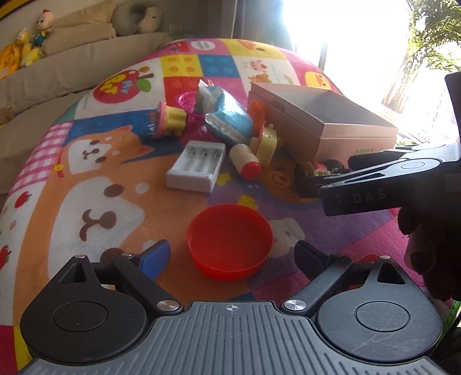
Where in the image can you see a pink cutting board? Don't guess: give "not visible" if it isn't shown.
not visible

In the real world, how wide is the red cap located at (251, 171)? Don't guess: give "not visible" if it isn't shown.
Approximately 22mm.

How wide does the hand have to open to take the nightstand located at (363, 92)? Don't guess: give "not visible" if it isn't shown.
not visible

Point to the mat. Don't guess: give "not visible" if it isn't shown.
(86, 173)

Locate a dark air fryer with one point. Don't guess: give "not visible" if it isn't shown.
not visible

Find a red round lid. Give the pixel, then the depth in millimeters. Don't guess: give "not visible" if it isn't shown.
(230, 241), 166mm

